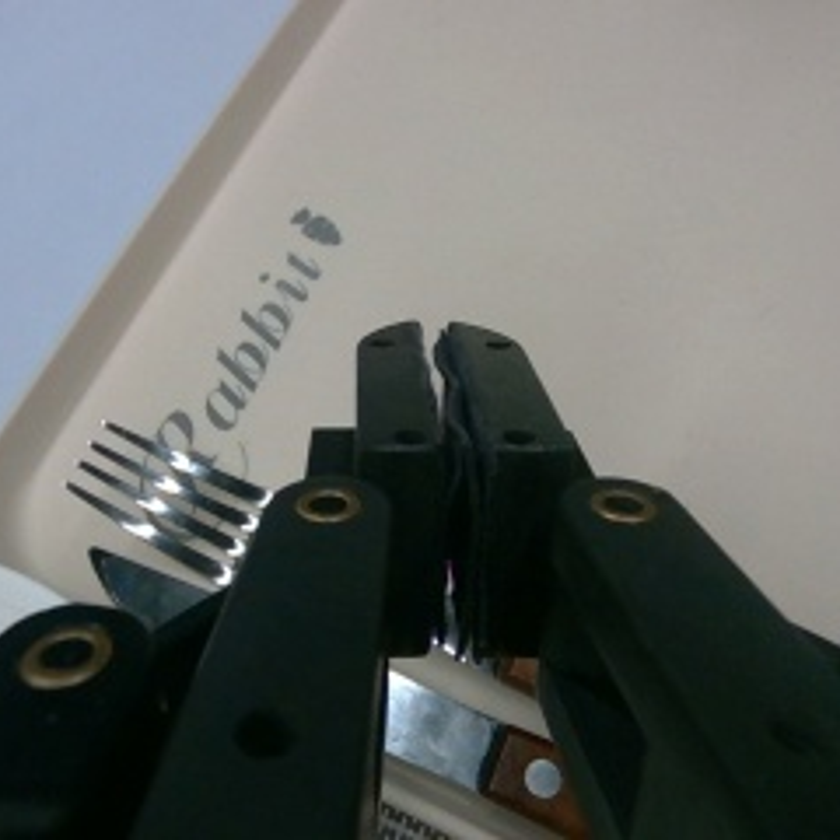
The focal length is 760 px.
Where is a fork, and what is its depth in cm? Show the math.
Position in the image: (194, 516)
Edges: (145, 541), (187, 457)
Size in the image = √((187 - 145)² + (541 - 457)²) = 94 px
True size ≈ 2.3 cm
Depth = focal length · true size / size in the image = 760 · 2.3 / 94 = 18.6 cm
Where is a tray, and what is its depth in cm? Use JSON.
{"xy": [775, 225], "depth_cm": 18.1}
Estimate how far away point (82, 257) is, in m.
0.247
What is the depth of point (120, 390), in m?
0.210
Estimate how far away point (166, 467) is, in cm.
19.2
